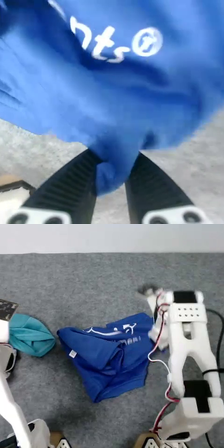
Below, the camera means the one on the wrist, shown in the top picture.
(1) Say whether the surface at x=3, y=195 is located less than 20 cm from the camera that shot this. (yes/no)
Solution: No.
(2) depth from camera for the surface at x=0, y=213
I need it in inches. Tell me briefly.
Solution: The estimated depth of the surface at x=0, y=213 from the camera is 9.9 in.
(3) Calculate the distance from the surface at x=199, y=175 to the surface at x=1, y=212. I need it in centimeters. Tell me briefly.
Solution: The distance from the surface at x=199, y=175 to the surface at x=1, y=212 is 22.1 cm.
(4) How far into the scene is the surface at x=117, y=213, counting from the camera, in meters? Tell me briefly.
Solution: Seen from the camera, the surface at x=117, y=213 lies at a depth of 0.248 m.
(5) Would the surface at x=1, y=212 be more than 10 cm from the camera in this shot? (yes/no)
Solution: Yes.
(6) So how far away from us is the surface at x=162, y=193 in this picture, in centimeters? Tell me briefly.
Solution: Seen from the camera, the surface at x=162, y=193 lies at a depth of 8.7 cm.
